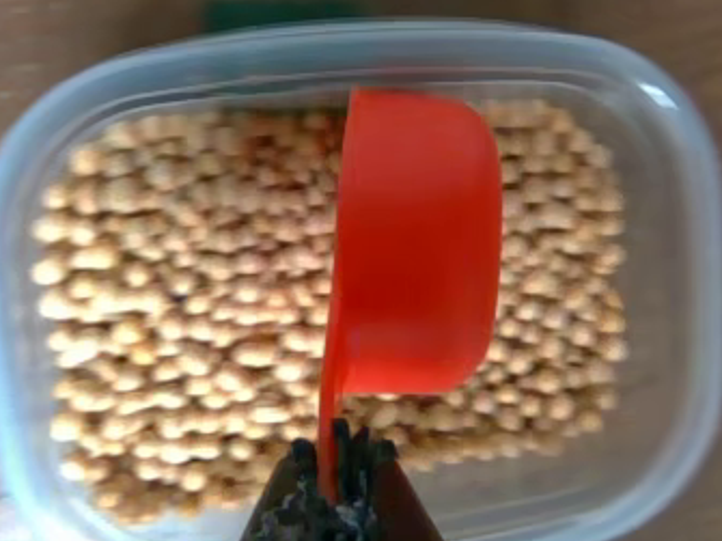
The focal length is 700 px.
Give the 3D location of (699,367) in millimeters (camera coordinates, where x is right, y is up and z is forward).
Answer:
(77, -22, 165)

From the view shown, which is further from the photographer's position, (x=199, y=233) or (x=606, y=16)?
(x=606, y=16)

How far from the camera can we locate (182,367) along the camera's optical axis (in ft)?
0.503

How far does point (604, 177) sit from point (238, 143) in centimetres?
9.1

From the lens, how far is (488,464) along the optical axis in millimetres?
182

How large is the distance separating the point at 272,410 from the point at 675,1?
18.4 cm

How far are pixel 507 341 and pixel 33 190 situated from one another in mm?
122

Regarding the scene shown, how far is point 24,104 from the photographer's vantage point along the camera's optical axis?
193mm

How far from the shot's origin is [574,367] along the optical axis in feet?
0.611

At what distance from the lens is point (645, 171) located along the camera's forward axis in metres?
0.168

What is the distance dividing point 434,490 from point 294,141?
0.303ft

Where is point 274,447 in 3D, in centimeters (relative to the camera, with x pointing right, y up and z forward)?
(-2.1, -4.3, 17.0)

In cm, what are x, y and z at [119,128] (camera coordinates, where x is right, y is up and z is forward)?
(-4.9, 2.9, 14.0)

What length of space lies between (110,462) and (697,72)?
214 mm

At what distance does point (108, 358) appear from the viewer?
0.483 ft

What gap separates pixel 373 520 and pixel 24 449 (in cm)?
9.2

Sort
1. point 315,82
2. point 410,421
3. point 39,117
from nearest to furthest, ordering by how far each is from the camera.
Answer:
point 39,117
point 315,82
point 410,421

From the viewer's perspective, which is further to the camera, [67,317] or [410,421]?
[410,421]

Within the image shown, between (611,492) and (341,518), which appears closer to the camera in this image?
(341,518)

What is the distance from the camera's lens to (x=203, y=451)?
0.159 m

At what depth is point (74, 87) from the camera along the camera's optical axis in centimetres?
12.7

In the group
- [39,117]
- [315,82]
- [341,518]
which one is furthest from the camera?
[315,82]

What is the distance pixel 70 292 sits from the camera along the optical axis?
0.467 feet
